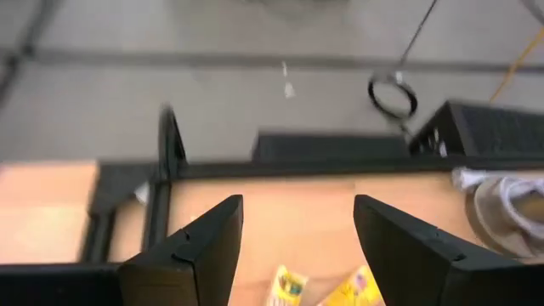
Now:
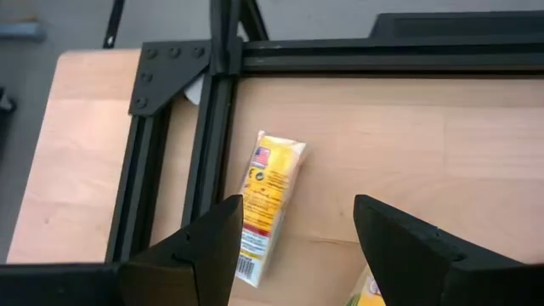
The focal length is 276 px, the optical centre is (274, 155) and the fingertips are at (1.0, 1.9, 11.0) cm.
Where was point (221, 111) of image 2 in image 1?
[163, 206]
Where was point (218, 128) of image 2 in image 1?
[161, 217]
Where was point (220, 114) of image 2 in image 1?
[163, 207]
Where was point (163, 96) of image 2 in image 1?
[117, 197]
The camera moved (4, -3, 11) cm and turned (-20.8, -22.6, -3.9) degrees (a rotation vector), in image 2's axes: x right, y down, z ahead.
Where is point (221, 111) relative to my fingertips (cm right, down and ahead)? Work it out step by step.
Same point in image 1: (163, 206)
Lens distortion: small
Corrected for the turn = (163, 206) rotated by (20.8, 22.6, 3.9) degrees = (279, 100)
Shift in x = 279 - 221 = 58 px
Pixels from centre = 279 - 274 = 5 px
Depth = (focal length · move right - pixels from centre · move ahead) / shift = (276 · 4 - 5 · 11) / 58 = (1104 - 55) / 58 = 1049 / 58 = 18.1 cm
Right of the camera = (x - centre x) · depth / focal length = (221 - 274) · 18.1 / 276 = -3.5 cm
Down from the camera = (y - centre y) · depth / focal length = (111 - 155) · 18.1 / 276 = -2.9 cm
From the fingertips = (right, down, depth) - fingertips = (-3.5, -2.9, 18.1) - (1.0, 1.9, 11.0) = (-4.5, -4.8, 7.1) cm
Is that point where the fingertips would close? no
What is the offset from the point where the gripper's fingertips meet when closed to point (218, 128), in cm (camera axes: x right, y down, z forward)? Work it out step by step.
Same point in image 1: (161, 217)
Lens distortion: small
Corrected for the turn = (161, 217) rotated by (20.8, 22.6, 3.9) degrees = (277, 110)
Shift in x = 277 - 218 = 59 px
Pixels from centre = 277 - 274 = 3 px
Depth = (focal length · move right - pixels from centre · move ahead) / shift = (276 · 4 - 3 · 11) / 59 = (1104 - 33) / 59 = 1071 / 59 = 18.2 cm
Right of the camera = (x - centre x) · depth / focal length = (218 - 274) · 18.2 / 276 = -3.7 cm
Down from the camera = (y - centre y) · depth / focal length = (128 - 155) · 18.2 / 276 = -1.8 cm
From the fingertips = (right, down, depth) - fingertips = (-3.7, -1.8, 18.2) - (1.0, 1.9, 11.0) = (-4.7, -3.7, 7.2) cm
Is that point where the fingertips would close? no
